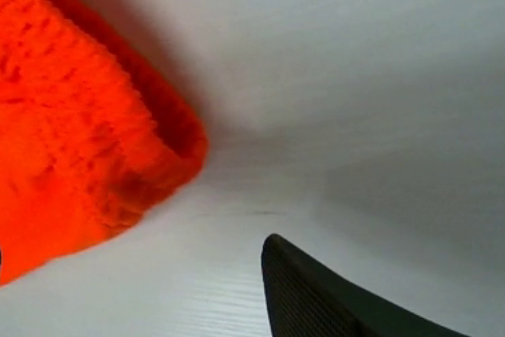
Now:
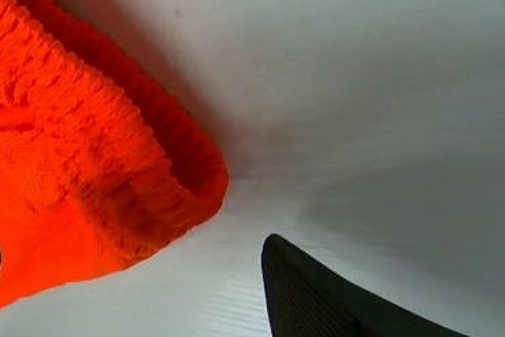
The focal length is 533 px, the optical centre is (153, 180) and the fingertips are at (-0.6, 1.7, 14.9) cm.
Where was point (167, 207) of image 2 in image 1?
[151, 167]
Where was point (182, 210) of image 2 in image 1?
[166, 170]
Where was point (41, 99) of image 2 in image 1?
[34, 70]
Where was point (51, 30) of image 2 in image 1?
out of view
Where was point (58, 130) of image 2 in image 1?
[49, 100]
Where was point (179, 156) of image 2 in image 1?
[165, 120]
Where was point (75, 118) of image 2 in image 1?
[68, 86]
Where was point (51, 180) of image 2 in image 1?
[40, 148]
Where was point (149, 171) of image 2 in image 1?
[136, 132]
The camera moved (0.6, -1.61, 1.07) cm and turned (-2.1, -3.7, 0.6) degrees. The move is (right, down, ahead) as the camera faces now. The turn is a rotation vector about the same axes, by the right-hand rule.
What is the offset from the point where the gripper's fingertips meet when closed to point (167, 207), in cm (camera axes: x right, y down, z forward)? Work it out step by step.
Match in image 1: (151, 167)
Lens distortion: small
Without the rotation = (151, 167) rotated by (2.1, 3.7, -0.6) degrees = (185, 147)
Parallax in y = 147 - 207 = -60 px
Pixels from centre = 147 - 180 = -33 px
Depth = (focal length · move down - pixels from centre · move ahead) / parallax = (533 · (-1.61) - (-33) · 1.07) / (-60) = (-858.13 - (-35.31)) / (-60) = -822.82 / (-60) = 13.7 cm
Right of the camera = (x - centre x) · depth / focal length = (167 - 153) · 13.7 / 533 = 0.4 cm
Down from the camera = (y - centre y) · depth / focal length = (207 - 180) · 13.7 / 533 = 0.7 cm
From the fingertips = (right, down, depth) - fingertips = (0.4, 0.7, 13.7) - (-0.6, 1.7, 14.9) = (1.0, -1.0, -1.2) cm
Is that point where the fingertips would close? maybe
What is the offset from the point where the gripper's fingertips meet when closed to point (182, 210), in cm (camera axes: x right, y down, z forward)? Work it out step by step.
Match in image 1: (166, 170)
Lens distortion: small
Without the rotation = (166, 170) rotated by (2.1, 3.7, -0.6) degrees = (200, 150)
Parallax in y = 150 - 210 = -60 px
Pixels from centre = 150 - 180 = -30 px
Depth = (focal length · move down - pixels from centre · move ahead) / parallax = (533 · (-1.61) - (-30) · 1.07) / (-60) = (-858.13 - (-32.1)) / (-60) = -826.03 / (-60) = 13.8 cm
Right of the camera = (x - centre x) · depth / focal length = (182 - 153) · 13.8 / 533 = 0.8 cm
Down from the camera = (y - centre y) · depth / focal length = (210 - 180) · 13.8 / 533 = 0.8 cm
From the fingertips = (right, down, depth) - fingertips = (0.8, 0.8, 13.8) - (-0.6, 1.7, 14.9) = (1.4, -0.9, -1.1) cm
Is that point where the fingertips would close? maybe
